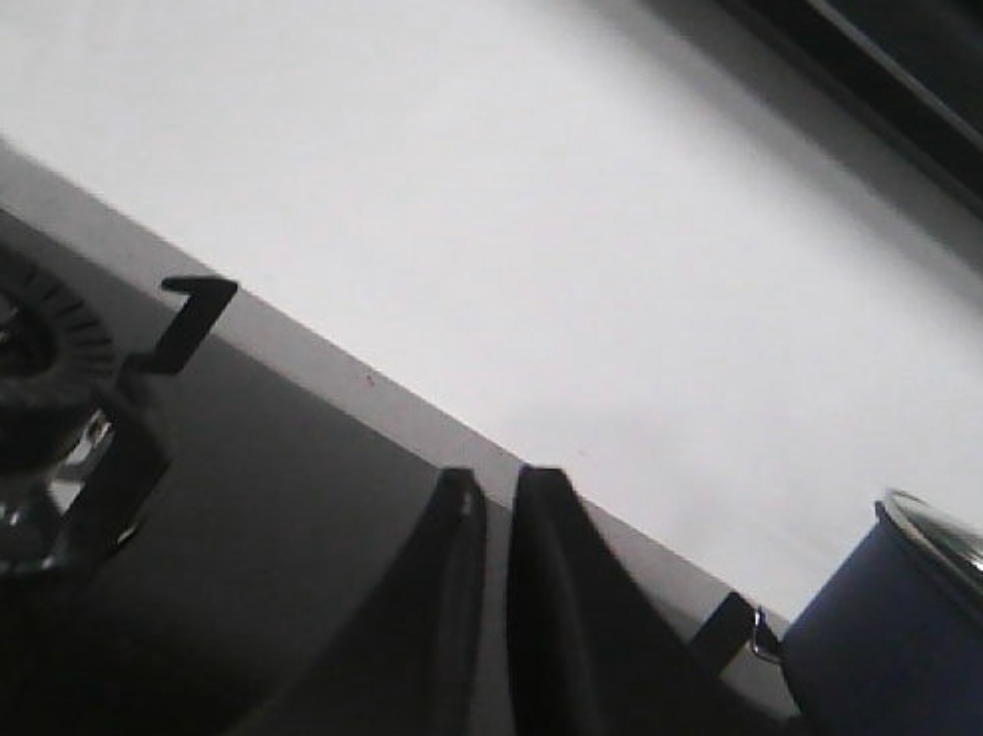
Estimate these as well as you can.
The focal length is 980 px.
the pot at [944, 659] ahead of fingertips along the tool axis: 18.9 centimeters.
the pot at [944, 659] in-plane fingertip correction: Right 16.4 centimeters and down 19.2 centimeters.
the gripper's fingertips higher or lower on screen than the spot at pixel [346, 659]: Higher.
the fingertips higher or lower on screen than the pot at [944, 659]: Higher.
